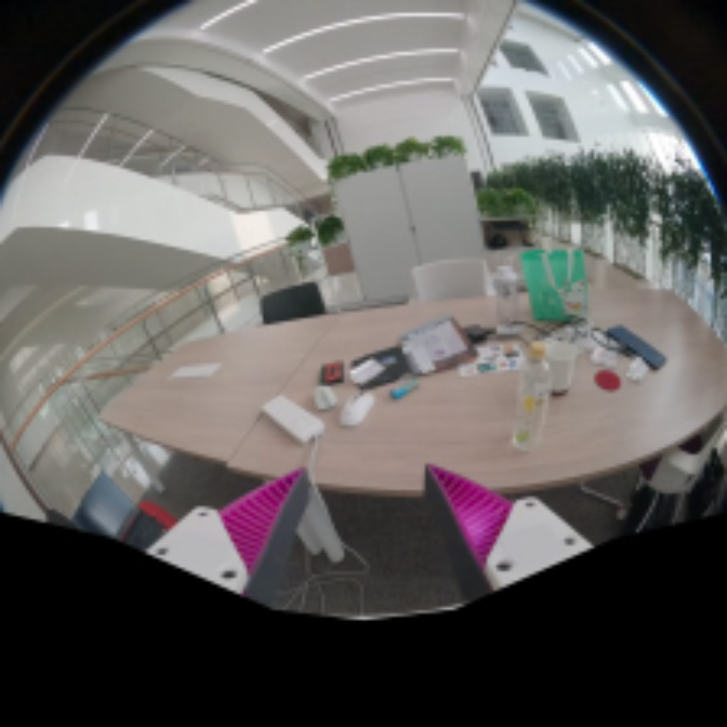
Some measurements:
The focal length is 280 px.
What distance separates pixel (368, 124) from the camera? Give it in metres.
6.475 m

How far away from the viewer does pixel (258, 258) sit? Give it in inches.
175.8 in

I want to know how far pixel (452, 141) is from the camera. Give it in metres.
2.408 m

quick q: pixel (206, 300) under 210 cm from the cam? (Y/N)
N

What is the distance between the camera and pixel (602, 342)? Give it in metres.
0.675 m

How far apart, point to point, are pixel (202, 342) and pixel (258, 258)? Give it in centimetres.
316.3 cm

